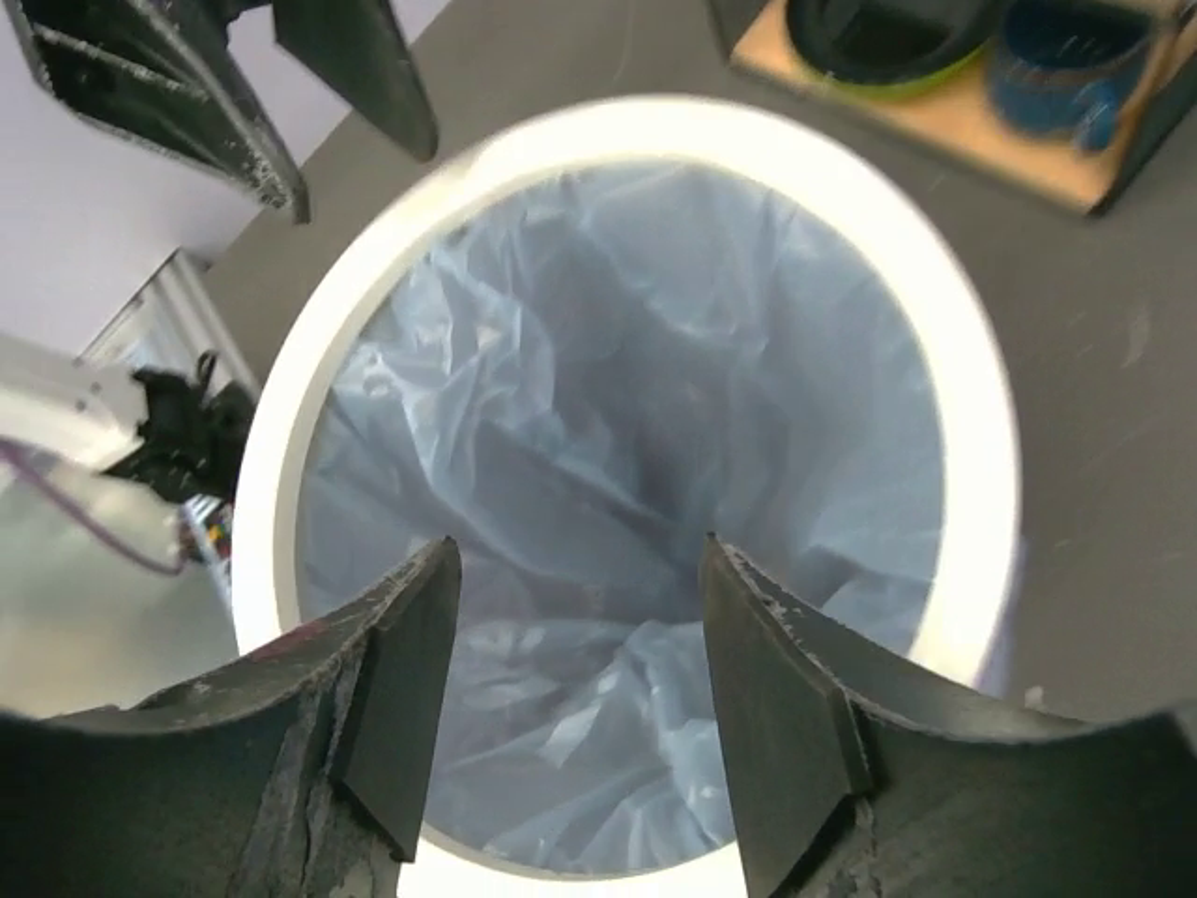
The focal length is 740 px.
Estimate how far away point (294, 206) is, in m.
0.203
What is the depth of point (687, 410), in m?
0.368
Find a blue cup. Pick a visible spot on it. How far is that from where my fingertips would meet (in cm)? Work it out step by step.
Where the fingertips would meet: at (580, 555), depth ≈ 14.9 cm
Blue cup: at (1067, 66), depth ≈ 40.7 cm
Ahead = object depth - fingertip depth = 40.7 - 14.9 = 25.8 cm
Right of the fingertips ≈ 26.7 cm
Down from the fingertips ≈ -23.8 cm
Distance = √(ahead² + right² + down²) = √(25.8² + 26.7² + (-23.8)²) = 44.1 cm
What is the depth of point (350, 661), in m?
0.086
